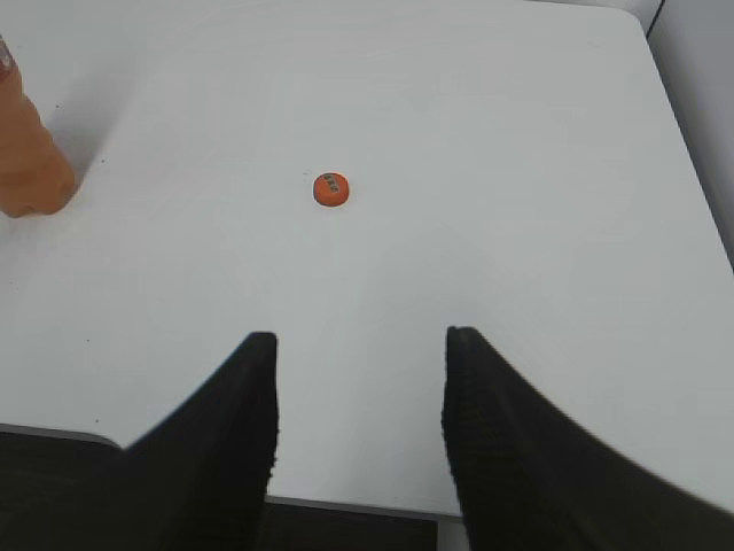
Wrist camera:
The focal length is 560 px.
finger-to-bottle @ <37, 177> gap: 40.3 centimetres
gripper lateral delta to the small round orange screw cap @ <329, 186>: 2.3 centimetres left
